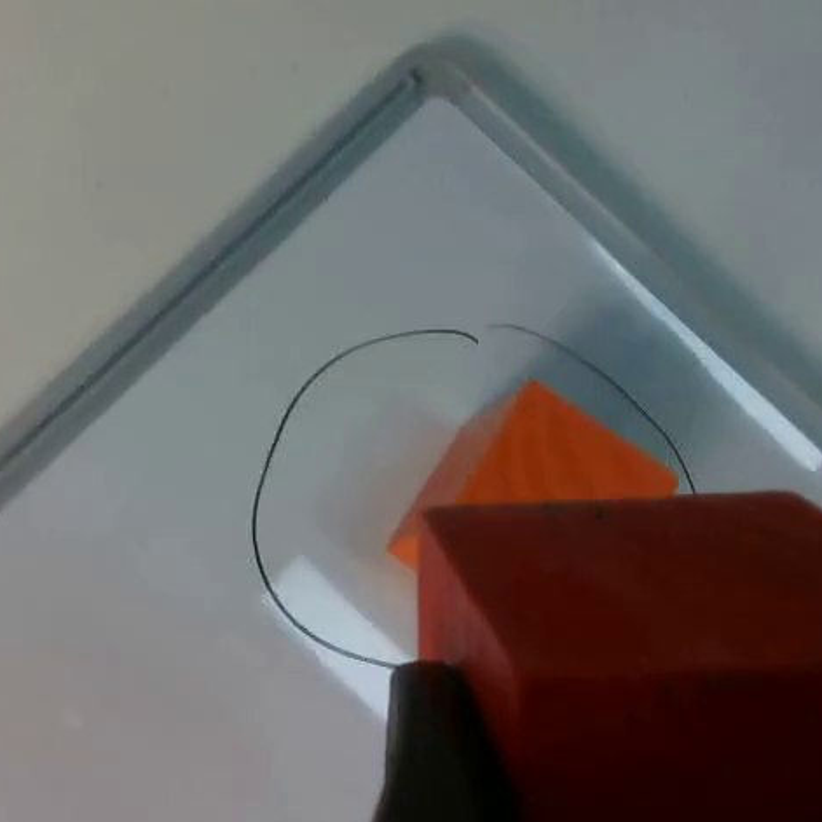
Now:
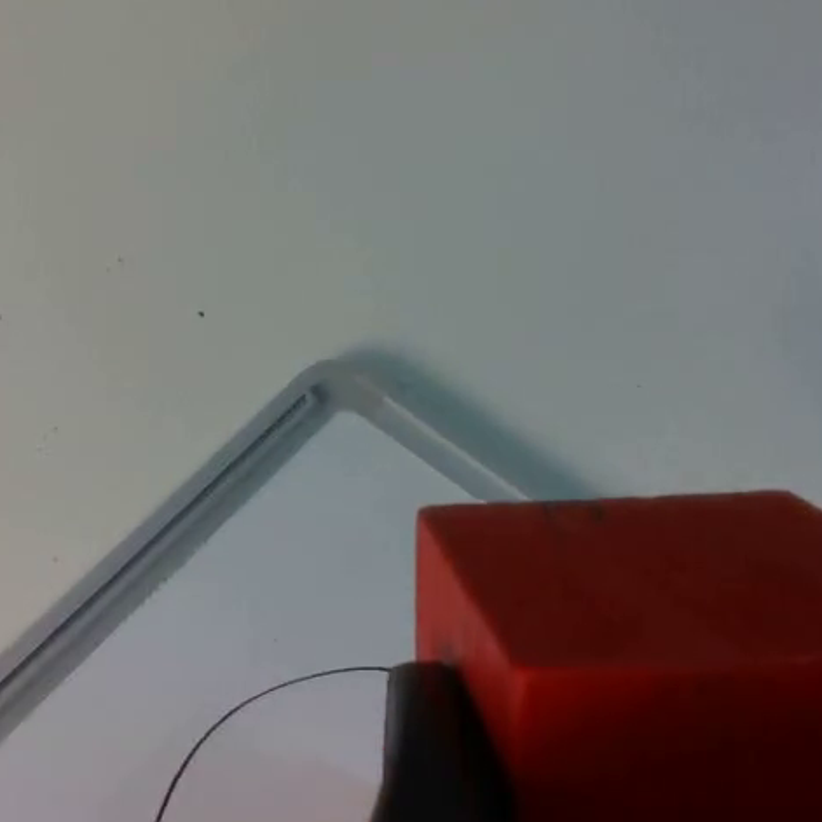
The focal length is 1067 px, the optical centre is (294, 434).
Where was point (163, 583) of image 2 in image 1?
[280, 249]
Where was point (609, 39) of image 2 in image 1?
out of view
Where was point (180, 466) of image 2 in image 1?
[287, 139]
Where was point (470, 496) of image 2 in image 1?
[545, 191]
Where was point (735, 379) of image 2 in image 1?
[776, 101]
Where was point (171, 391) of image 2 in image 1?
[276, 61]
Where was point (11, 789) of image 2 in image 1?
[163, 412]
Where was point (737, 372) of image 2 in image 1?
[778, 94]
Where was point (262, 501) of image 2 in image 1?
[365, 180]
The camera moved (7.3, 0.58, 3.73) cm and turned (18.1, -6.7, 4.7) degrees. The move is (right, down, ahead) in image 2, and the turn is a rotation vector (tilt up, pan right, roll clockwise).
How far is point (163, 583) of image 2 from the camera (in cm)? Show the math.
Same point in image 1: (280, 249)
Lens distortion: small
With the camera's turn undone = (280, 249) rotated by (-18.1, 6.7, -4.7) degrees = (405, 585)
Shift in x = 405 − 163 = 242 px
Pixels from centre = 405 − 294 = 111 px
Depth = (focal length × move right − pixels from centre × move ahead) / shift = (1067 × 7.3 − 111 × 3.73) / 242 = (7789.1 − 414.03) / 242 = 7375.07 / 242 = 30.5 cm
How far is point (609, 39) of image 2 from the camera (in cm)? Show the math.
Same point in image 1: out of view, so can't triangulate
Depth by eye ≈ 45.9 cm
